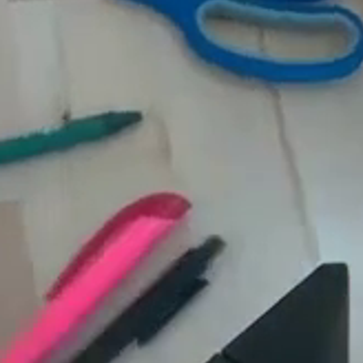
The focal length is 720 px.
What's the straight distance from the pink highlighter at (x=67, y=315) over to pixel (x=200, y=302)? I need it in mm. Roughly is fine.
~42 mm.
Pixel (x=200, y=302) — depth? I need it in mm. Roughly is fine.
~251 mm.
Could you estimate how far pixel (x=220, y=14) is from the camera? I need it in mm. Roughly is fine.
~280 mm.
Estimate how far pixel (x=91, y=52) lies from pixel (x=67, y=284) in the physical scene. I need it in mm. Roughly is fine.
~85 mm.
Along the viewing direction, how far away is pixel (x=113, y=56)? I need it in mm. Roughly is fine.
~277 mm.
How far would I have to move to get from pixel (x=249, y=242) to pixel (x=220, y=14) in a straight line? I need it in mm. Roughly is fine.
~89 mm.
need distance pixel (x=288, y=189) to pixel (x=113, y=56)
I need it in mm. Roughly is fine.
~81 mm.
